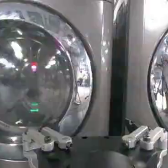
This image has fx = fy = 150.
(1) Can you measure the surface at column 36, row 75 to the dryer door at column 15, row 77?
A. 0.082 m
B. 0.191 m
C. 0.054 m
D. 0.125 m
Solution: A. 0.082 m
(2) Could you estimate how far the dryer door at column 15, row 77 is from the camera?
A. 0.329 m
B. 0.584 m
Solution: B. 0.584 m
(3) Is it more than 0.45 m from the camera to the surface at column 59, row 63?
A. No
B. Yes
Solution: B. Yes
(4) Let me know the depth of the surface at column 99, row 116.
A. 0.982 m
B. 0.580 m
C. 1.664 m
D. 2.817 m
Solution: B. 0.580 m
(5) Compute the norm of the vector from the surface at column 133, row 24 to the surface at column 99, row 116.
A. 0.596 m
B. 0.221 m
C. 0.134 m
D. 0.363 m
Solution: D. 0.363 m
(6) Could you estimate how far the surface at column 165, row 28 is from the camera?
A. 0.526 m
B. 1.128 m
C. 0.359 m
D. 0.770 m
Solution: A. 0.526 m
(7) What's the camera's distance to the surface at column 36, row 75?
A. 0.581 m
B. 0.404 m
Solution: A. 0.581 m
